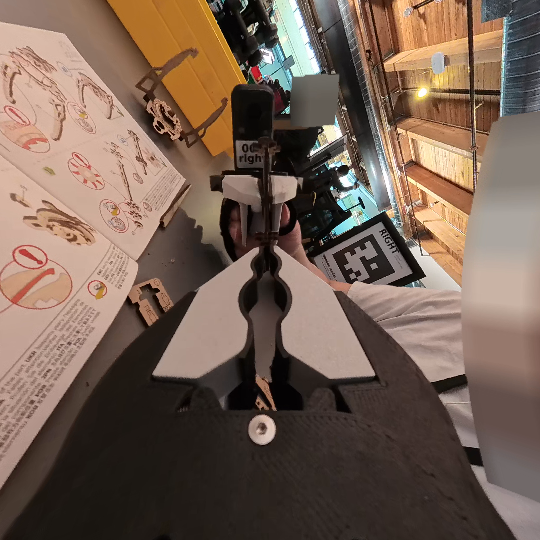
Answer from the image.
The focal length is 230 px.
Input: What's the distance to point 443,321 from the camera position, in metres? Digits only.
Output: 0.355
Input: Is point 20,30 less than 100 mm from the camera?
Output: No
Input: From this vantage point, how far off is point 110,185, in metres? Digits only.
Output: 0.166
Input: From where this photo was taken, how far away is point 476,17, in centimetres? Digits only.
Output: 271.5
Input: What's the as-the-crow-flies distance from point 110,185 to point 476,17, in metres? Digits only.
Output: 4.634
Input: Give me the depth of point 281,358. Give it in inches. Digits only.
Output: 2.8
